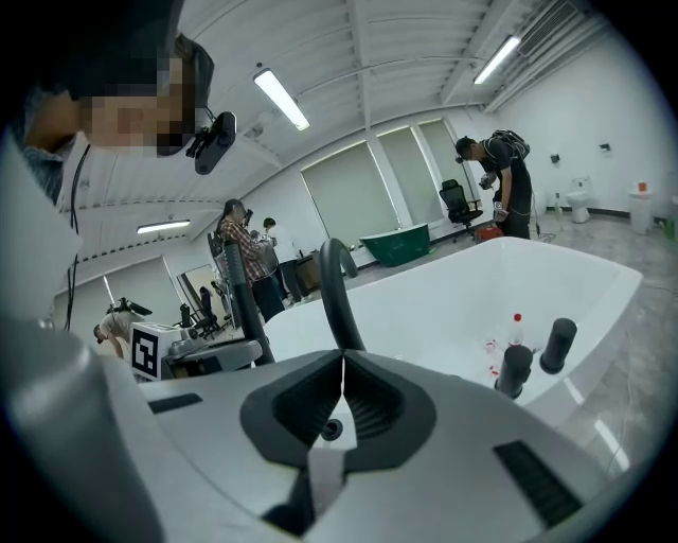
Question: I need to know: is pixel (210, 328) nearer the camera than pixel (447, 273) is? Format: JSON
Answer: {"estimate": false}

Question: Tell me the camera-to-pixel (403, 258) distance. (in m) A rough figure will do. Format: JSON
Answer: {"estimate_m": 2.7}

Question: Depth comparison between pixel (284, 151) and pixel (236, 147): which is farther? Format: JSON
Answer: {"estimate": "pixel (284, 151)"}

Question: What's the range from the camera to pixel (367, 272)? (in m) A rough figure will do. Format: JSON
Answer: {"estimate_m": 3.2}

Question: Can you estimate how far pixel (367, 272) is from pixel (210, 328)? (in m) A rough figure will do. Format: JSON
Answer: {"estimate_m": 3.9}

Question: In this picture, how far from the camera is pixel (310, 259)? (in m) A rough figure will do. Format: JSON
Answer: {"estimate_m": 3.2}

